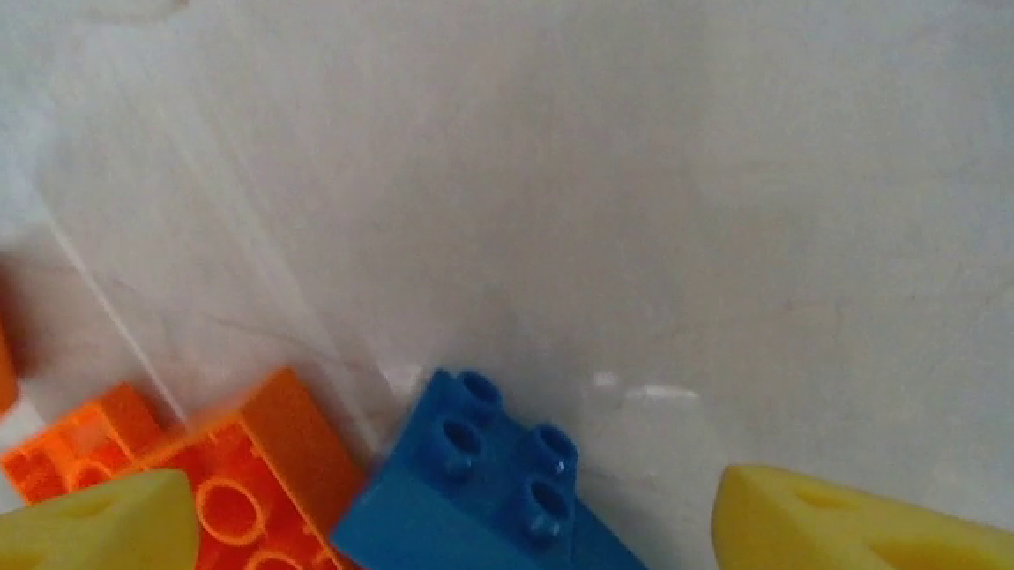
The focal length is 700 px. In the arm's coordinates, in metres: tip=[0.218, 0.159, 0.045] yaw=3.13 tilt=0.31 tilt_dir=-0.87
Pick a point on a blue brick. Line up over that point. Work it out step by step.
Blue brick: pixel (477, 514)
Going straight down, the gripper lands at: (466, 464)
Error right in the image ≈ 0.002 m
Error up in the image ≈ -0.006 m
Image right, in the arm's axes = (cos(yaw), sin(yaw)) = (cos(3.13), sin(3.13)) = (-1.000, 0.012)
Image up, in the arm's axes = (-sin(yaw), cos(yaw)) = (-0.012, -1.000)
Move = error right * image right + error up * image up = 0.002 * (-1.000, 0.012) + (-0.006) * (-0.012, -1.000) = (-0.002, 0.006) m
New position = tip + move = (0.218, 0.159) + (-0.002, 0.006) = (0.216, 0.165) m
Distance to move = sqrt((-0.002)^2 + 0.006^2) = 0.006 m
Already lined up (within 0.02 m)? 0.006 < 0.02, so yes
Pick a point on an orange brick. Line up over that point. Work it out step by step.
Orange brick: pixel (265, 523)
Going straight down, the gripper lands at: (466, 464)
Error right in the image ≈ -0.038 m
Error up in the image ≈ -0.019 m
Image right, in the arm's axes = (cos(yaw), sin(yaw)) = (cos(3.13), sin(3.13)) = (-1.000, 0.012)
Image up, in the arm's axes = (-sin(yaw), cos(yaw)) = (-0.012, -1.000)
Move = error right * image right + error up * image up = -0.038 * (-1.000, 0.012) + (-0.019) * (-0.012, -1.000) = (0.038, 0.019) m
New position = tip + move = (0.218, 0.159) + (0.038, 0.019) = (0.256, 0.178) m
Distance to move = sqrt(0.038^2 + 0.019^2) = 0.042 m
Already lined up (within 0.02 m)? 0.042 >= 0.02, so no
